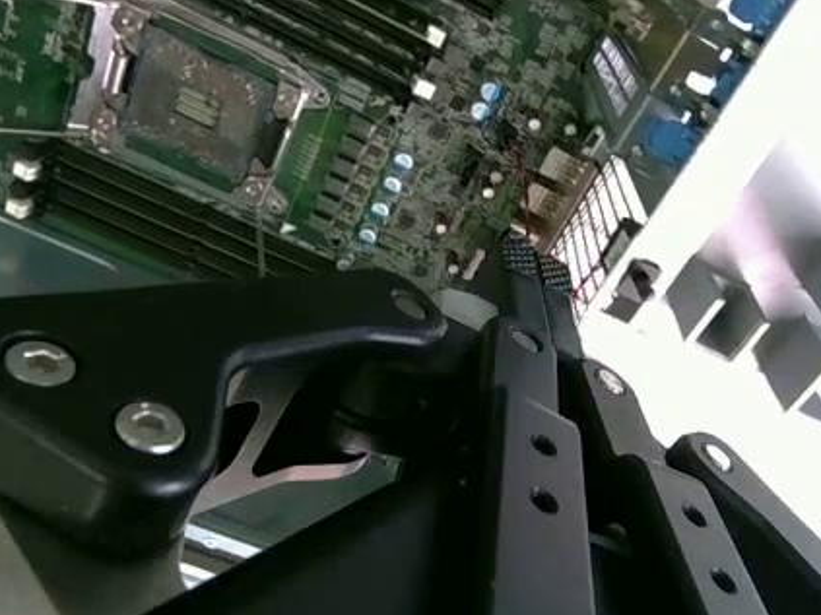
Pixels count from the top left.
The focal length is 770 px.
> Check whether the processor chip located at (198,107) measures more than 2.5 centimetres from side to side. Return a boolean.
True
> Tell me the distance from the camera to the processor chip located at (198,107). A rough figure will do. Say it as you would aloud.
Thirty-four centimetres
